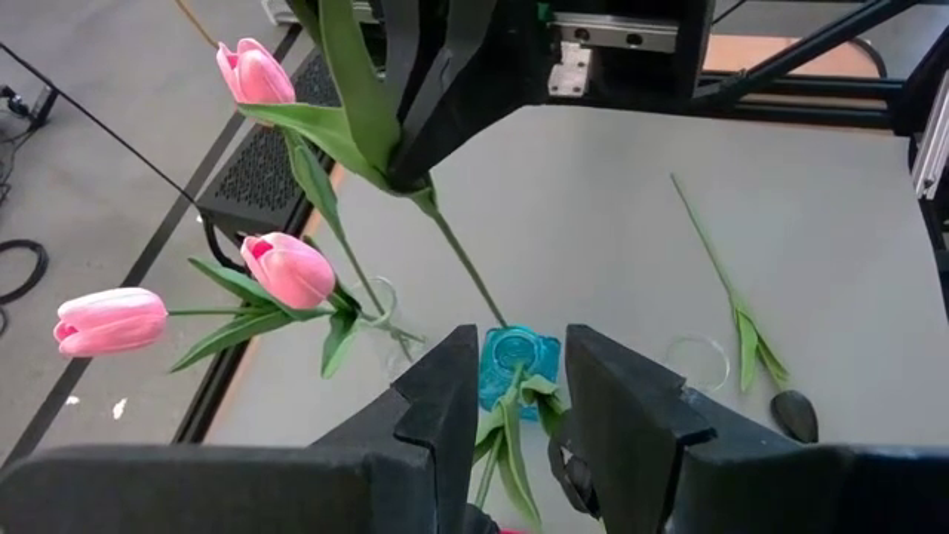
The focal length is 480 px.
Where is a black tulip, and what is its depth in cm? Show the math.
Location: (792, 408)
Edge pixels: (781, 426), (814, 410)
Apparent span = sqrt((814 - 781)^2 + (426 - 410)^2) = 37 px
Physical span ≈ 3.3 cm
Distance from the camera = focal length * physical span / apparent span = 480 * 3.3 / 37 = 42.8 cm
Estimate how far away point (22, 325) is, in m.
1.67
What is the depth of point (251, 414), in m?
0.51
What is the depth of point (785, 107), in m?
0.62
